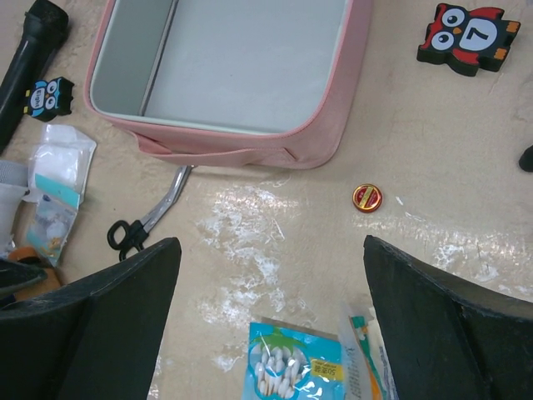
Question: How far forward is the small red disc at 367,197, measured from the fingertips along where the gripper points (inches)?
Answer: Counting only the direction the gripper points, the small red disc at 367,197 is ahead of the jaw tips by 4.4 inches.

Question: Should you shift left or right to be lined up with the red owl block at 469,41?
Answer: To reach the red owl block at 469,41, the hand has to go right.

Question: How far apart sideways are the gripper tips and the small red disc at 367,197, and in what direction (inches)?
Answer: Measured left/right from the fingertips, the small red disc at 367,197 sits 3.4 inches to the right.

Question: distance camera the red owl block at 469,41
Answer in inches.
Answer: The camera sees the red owl block at 469,41 at a depth of 10.9 inches.

